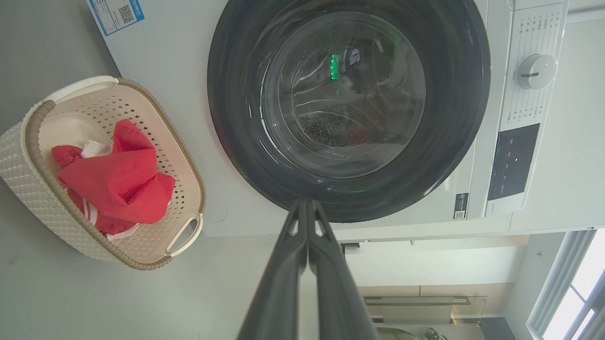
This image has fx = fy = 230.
Estimate how far from the lens the spot at pixel (200, 138) is. 47.7 centimeters
Estimate how far from the lens the spot at pixel (422, 98) is. 39.0 centimeters
Estimate how far from the lens the spot at pixel (108, 285) is. 43.6 centimeters
Estimate how far from the lens the spot at pixel (176, 108) is. 44.9 centimeters
Estimate how far from the lens the spot at pixel (323, 151) is. 49.0 centimeters
Estimate how far from the lens the spot at pixel (505, 43) is. 33.2 centimeters
